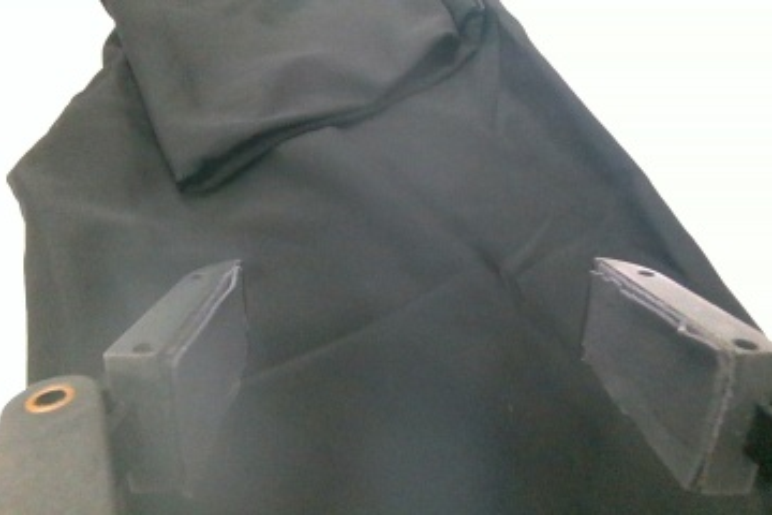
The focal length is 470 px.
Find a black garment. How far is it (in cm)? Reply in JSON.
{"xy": [348, 215], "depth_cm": 16.6}
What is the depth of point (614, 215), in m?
0.150
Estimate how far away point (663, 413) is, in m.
0.073
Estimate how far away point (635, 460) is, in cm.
9.8
